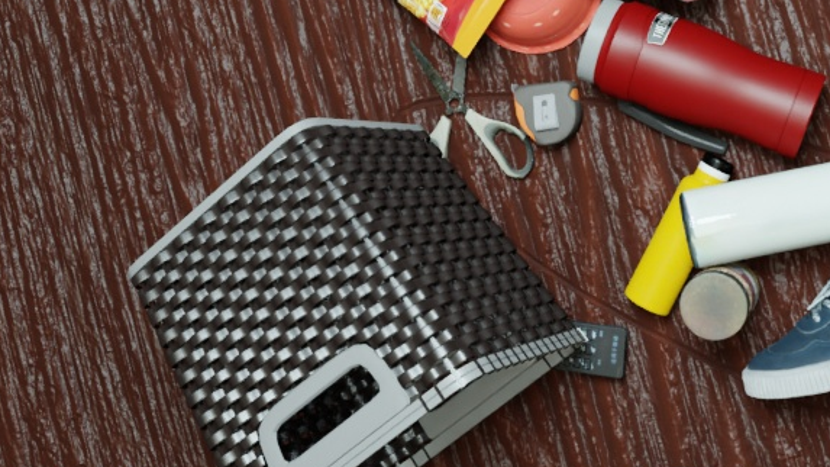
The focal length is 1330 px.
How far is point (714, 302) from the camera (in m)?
1.09
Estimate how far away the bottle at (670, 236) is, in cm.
116.0
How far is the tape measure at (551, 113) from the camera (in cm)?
119.1
